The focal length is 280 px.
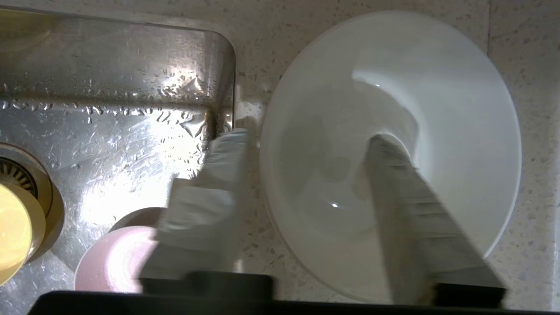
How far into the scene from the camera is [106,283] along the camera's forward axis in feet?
1.05

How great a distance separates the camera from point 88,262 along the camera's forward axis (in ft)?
1.04

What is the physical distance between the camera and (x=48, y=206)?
31.1 cm

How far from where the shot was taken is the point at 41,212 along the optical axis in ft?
0.98

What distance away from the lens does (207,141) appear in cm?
34.5

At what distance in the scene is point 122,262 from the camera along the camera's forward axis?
12.69 inches

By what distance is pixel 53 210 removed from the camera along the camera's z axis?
0.32 meters
